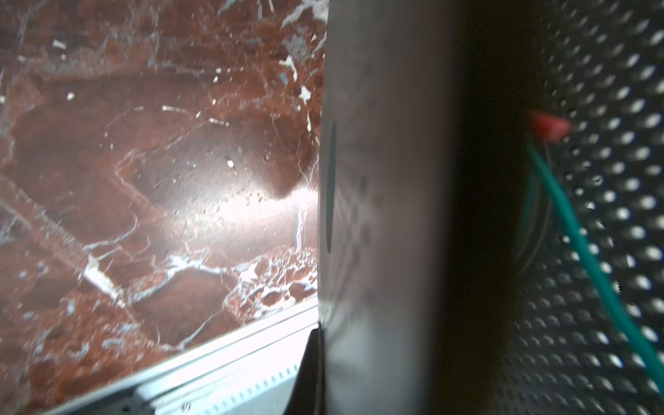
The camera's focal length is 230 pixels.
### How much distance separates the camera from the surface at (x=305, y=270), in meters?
It's about 0.28 m away.

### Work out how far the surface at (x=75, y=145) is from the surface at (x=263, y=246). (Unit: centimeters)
Looks like 15 cm.

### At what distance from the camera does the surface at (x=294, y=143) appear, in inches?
Its depth is about 8 in.

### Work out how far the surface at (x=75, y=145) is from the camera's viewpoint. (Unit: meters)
Somewhere near 0.15 m.

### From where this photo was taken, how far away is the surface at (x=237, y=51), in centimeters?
The camera is 17 cm from the surface at (x=237, y=51).

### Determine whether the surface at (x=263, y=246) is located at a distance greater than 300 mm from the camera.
No.

